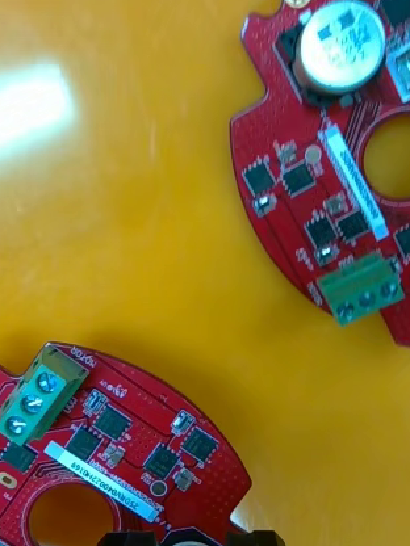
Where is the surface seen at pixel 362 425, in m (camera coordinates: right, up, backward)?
(0.042, -0.041, -0.136)

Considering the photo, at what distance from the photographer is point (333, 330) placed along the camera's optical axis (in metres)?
0.13

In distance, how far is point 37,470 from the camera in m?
0.10

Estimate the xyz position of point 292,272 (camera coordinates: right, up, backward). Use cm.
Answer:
(2.1, 0.0, -12.5)

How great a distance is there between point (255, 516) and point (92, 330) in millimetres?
68

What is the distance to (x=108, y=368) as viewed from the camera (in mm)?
102

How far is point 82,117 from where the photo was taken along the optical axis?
118 millimetres

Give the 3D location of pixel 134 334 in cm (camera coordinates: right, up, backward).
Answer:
(-1.7, -1.5, -12.7)

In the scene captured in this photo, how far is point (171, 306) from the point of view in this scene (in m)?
0.13

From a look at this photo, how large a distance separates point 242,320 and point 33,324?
5.1cm

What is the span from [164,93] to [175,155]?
0.01m

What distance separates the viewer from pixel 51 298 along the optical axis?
4.86 inches

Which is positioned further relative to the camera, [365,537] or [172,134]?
[365,537]

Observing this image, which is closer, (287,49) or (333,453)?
(287,49)

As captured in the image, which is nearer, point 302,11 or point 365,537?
point 302,11

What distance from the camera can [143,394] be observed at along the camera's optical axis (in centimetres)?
10.4

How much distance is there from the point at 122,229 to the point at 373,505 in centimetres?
10.2

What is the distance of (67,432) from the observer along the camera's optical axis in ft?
0.34

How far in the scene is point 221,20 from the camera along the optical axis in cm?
11.7

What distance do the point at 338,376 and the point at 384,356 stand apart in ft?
0.04

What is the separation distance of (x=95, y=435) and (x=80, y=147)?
0.209 ft
